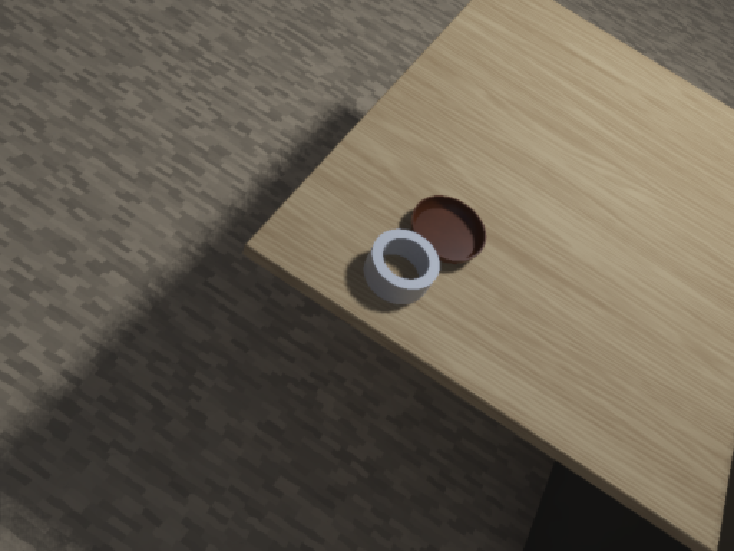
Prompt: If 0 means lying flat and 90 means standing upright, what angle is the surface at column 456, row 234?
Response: 0°.

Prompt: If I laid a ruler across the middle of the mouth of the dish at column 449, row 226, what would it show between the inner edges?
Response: 0.128 meters.

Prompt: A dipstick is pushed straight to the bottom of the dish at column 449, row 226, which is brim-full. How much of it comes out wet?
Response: 0.023 meters.

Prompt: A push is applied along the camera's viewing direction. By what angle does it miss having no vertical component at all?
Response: 55°.

